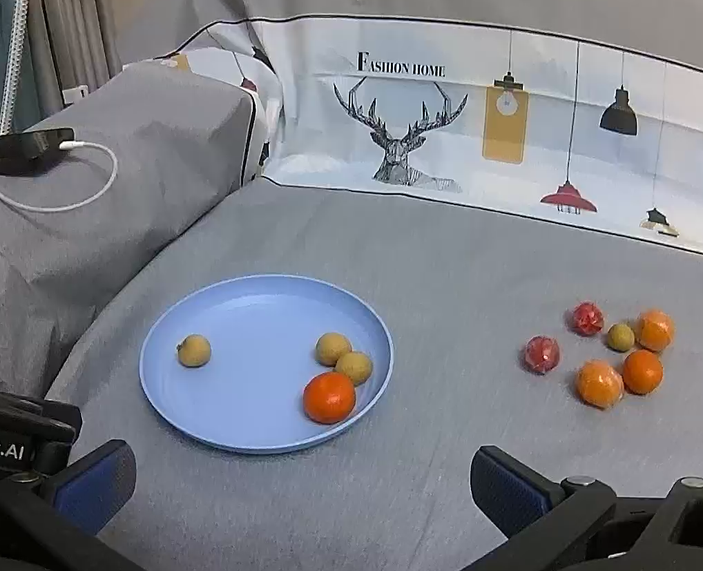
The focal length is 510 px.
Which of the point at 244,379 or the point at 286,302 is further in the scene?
the point at 286,302

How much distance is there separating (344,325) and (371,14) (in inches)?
19.19

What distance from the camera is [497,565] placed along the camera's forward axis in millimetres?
63

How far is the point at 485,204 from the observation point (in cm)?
65.6

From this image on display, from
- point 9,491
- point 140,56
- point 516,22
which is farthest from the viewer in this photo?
point 140,56

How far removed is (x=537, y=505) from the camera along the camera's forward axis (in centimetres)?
9.2

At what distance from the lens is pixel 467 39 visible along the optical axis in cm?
65.5

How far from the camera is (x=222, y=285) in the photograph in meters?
0.46

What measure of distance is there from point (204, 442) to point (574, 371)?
0.30m

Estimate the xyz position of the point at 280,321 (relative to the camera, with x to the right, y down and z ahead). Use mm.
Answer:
(-61, 31, 445)

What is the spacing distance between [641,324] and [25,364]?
1.710 feet

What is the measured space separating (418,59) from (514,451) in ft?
1.82

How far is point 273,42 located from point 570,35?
429 mm

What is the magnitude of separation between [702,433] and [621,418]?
80 mm

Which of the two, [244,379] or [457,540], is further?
[244,379]

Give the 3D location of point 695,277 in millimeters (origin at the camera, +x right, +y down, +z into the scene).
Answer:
(414, -18, 522)

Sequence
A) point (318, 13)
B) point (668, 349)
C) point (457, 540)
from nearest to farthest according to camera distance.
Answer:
1. point (457, 540)
2. point (668, 349)
3. point (318, 13)

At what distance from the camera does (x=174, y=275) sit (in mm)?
491

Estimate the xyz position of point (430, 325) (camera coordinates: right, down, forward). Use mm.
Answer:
(71, 35, 461)

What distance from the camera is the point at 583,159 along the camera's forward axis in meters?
0.67

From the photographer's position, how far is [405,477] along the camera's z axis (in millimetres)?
327

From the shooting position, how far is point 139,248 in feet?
1.50

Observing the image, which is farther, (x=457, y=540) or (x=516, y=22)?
(x=516, y=22)
